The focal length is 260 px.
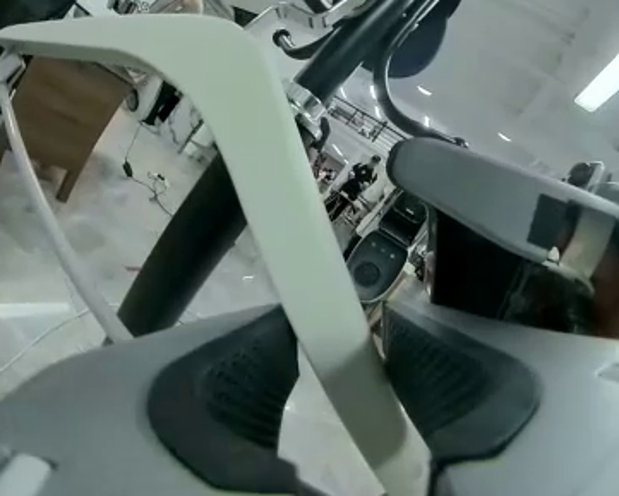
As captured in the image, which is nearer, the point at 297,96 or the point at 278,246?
the point at 278,246

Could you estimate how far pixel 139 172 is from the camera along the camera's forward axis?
208.5 centimetres

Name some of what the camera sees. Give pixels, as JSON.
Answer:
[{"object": "white clothes hanger", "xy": [251, 129]}]

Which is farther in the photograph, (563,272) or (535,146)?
(535,146)

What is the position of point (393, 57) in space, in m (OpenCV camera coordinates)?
(0.082, -0.188, 0.203)

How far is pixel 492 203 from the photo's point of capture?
0.271 ft

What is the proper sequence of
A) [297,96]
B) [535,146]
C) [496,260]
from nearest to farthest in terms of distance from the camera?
[496,260] < [297,96] < [535,146]

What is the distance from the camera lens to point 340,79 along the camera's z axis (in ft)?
0.526

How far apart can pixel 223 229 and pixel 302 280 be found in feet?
0.379

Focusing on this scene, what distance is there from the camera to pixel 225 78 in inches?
2.67

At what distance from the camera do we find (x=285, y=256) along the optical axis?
0.291 feet

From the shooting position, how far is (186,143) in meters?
3.441

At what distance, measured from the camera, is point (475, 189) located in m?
0.085

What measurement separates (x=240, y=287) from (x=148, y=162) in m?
1.622

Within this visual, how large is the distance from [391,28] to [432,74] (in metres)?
3.409

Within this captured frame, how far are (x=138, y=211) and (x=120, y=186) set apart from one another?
0.948ft

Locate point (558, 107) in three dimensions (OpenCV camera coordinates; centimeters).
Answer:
(237.1, -119.5, 155.3)

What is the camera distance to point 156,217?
1.820 m
